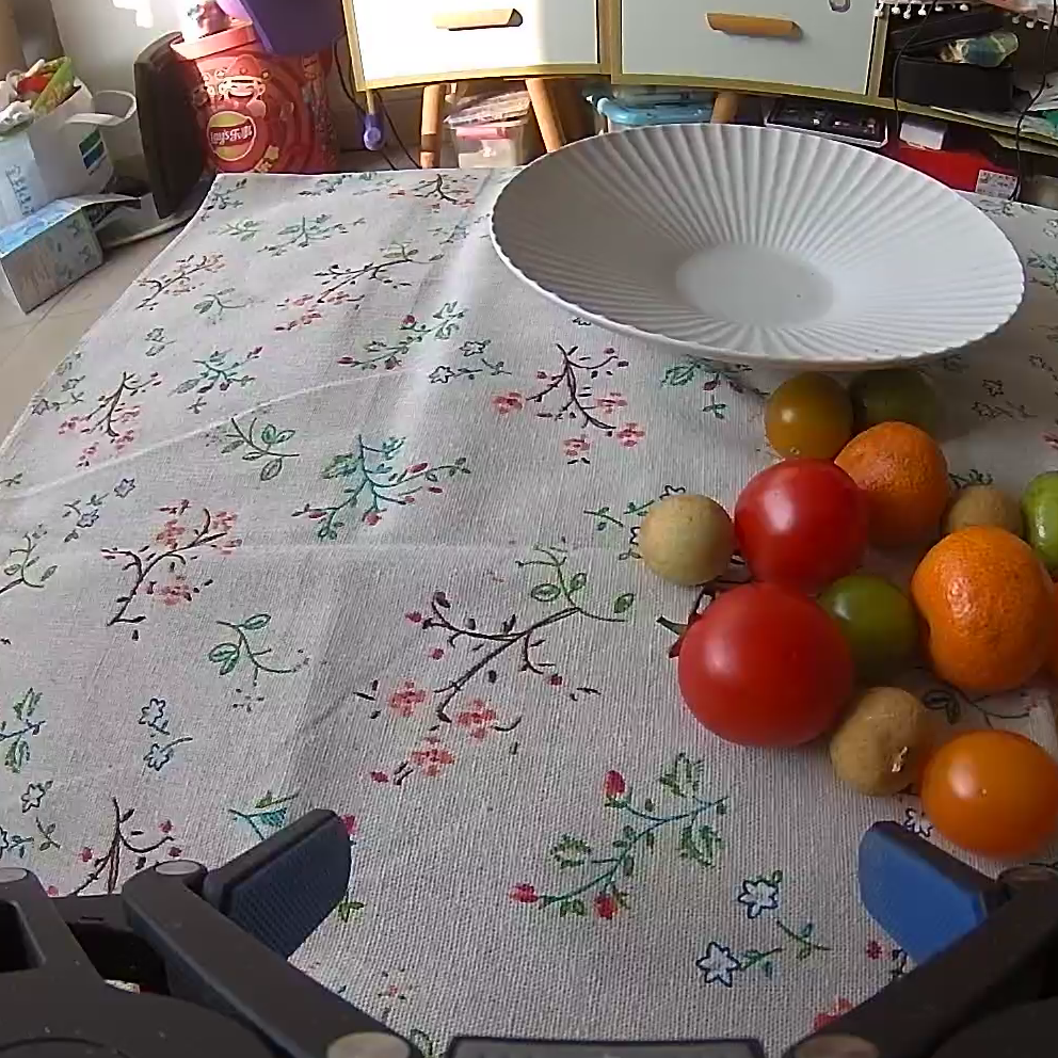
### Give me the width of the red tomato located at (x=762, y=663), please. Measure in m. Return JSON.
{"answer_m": 0.039}

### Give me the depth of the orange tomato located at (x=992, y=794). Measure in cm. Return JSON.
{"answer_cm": 16.0}

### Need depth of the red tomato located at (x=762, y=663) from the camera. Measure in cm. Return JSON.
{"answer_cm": 17.2}

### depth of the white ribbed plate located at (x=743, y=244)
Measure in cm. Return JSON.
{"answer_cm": 31.9}

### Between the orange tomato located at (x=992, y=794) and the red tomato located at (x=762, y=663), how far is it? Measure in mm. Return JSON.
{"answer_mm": 61}

